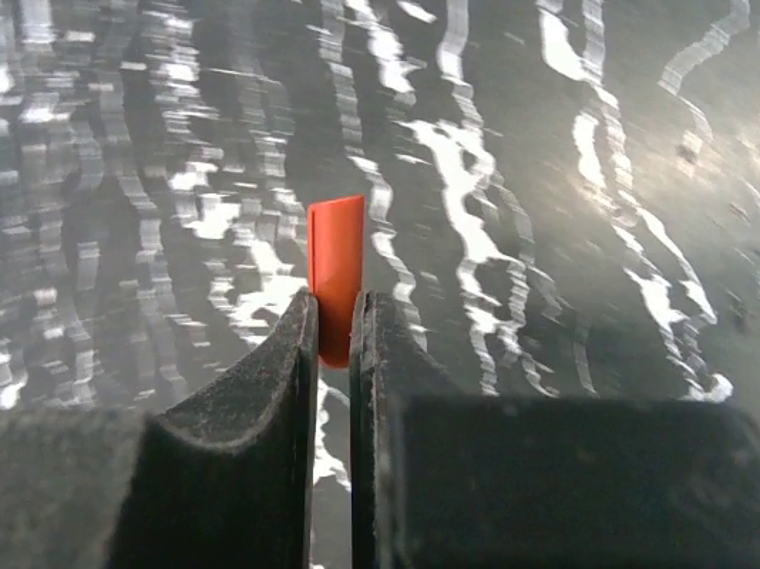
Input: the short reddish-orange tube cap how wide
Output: 1.3 cm.
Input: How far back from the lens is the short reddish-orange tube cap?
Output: 14.1 cm.
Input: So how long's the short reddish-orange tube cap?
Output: 3.9 cm.
